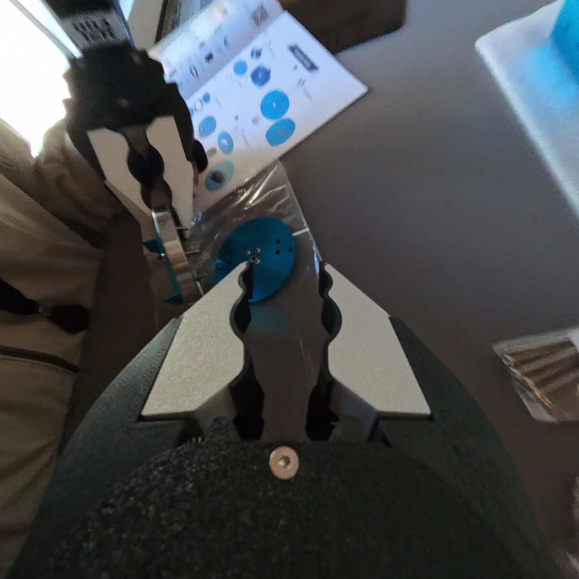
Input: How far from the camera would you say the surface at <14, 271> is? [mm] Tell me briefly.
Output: 251 millimetres from the camera.
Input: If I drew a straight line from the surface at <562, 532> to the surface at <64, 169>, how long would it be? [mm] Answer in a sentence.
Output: The distance is about 487 millimetres.
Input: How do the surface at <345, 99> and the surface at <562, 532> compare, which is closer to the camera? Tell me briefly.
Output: Looks like the surface at <562, 532>.
